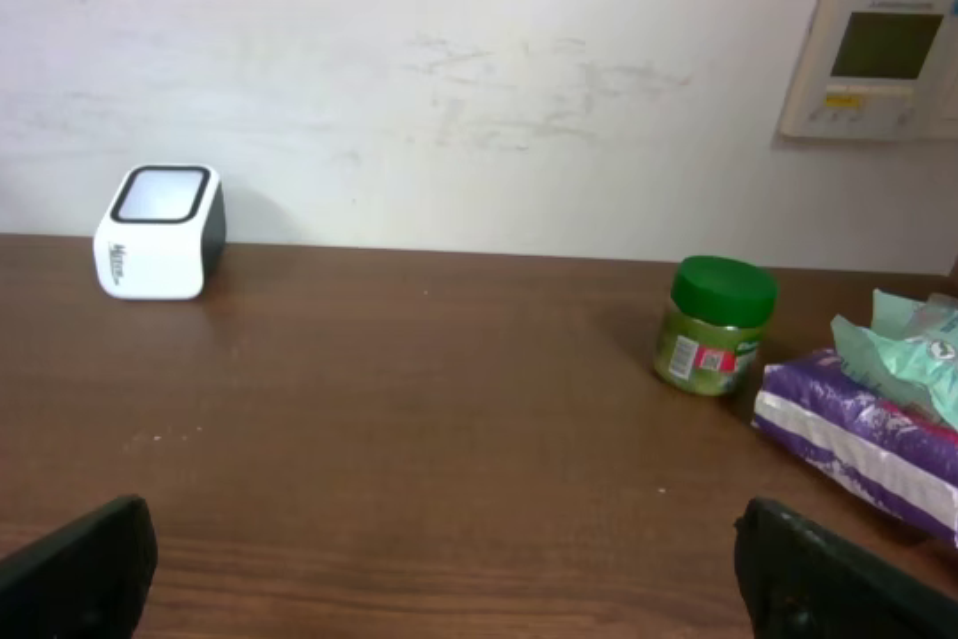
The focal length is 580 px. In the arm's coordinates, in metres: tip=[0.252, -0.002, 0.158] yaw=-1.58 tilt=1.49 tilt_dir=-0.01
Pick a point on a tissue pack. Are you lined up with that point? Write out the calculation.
Tissue pack: at (896, 426)
Spot straight below the gripper: below the image
Offset right in the image ~ 0.247 m
Offset up in the image ~ 0.173 m
Image right, in the arm's axes = (cos(yaw), sin(yaw)) = (cos(-1.58), sin(-1.58)) = (-0.009, -1.000)
Image up, in the arm's axes = (-sin(yaw), cos(yaw)) = (1.000, -0.009)
Move = offset right * image right + offset up * image up = 0.247 * (-0.009, -1.000) + 0.173 * (1.000, -0.009) = (0.171, -0.249) m
New position = tip + move = (0.252, -0.002) + (0.171, -0.249) = (0.423, -0.251) m
Length of the move = sqrt(0.171**2 + (-0.249)**2) = 0.302 m
Lined up (within 0.02 m)? 0.302 >= 0.02, so no
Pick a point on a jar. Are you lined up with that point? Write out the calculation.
Jar: at (714, 323)
Spot straight below the gripper: below the image
Offset right in the image ~ 0.187 m
Offset up in the image ~ 0.270 m
Image right, in the arm's axes = (cos(yaw), sin(yaw)) = (cos(-1.58), sin(-1.58)) = (-0.009, -1.000)
Image up, in the arm's axes = (-sin(yaw), cos(yaw)) = (1.000, -0.009)
Move = offset right * image right + offset up * image up = 0.187 * (-0.009, -1.000) + 0.270 * (1.000, -0.009) = (0.268, -0.189) m
New position = tip + move = (0.252, -0.002) + (0.268, -0.189) = (0.520, -0.191) m
Length of the move = sqrt(0.268**2 + (-0.189)**2) = 0.328 m
Lined up (within 0.02 m)? 0.328 >= 0.02, so no
